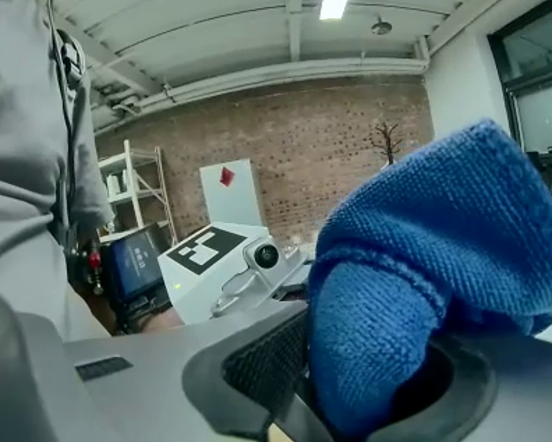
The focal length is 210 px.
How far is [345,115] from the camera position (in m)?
2.484

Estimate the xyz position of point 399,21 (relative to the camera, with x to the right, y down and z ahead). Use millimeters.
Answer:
(1275, -2333, 1535)

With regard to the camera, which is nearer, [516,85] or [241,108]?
[516,85]

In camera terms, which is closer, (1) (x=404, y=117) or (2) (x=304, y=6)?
(2) (x=304, y=6)

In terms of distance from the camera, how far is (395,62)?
192.6cm

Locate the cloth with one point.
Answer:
(434,262)

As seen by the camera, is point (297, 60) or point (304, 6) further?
point (297, 60)

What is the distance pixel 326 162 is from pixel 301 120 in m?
0.647

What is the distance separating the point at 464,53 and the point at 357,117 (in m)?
1.615

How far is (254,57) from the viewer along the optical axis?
2.372 m

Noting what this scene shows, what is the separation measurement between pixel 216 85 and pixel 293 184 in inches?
61.22

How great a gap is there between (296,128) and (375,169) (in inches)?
47.58

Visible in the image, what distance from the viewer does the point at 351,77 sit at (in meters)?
2.366

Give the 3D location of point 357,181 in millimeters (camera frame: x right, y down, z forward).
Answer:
(1073, -520, 2639)

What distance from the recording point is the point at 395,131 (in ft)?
7.986

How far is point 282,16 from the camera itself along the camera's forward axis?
161.5 centimetres

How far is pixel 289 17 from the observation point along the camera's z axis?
4.710 ft

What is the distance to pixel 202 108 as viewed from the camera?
105.55 inches
